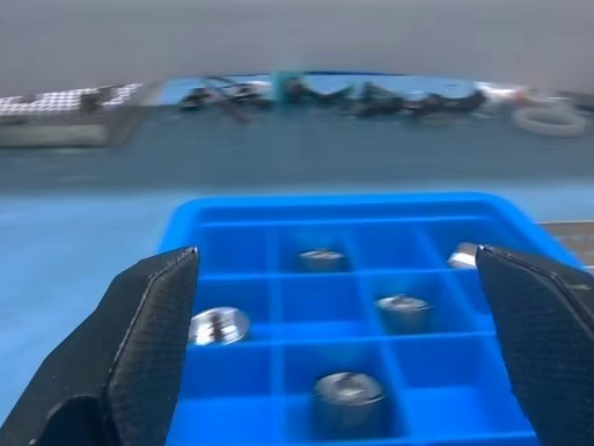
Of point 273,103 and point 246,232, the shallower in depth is point 246,232.
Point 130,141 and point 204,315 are 46 cm apart.
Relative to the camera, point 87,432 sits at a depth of 6 cm.
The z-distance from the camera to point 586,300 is 7 cm.
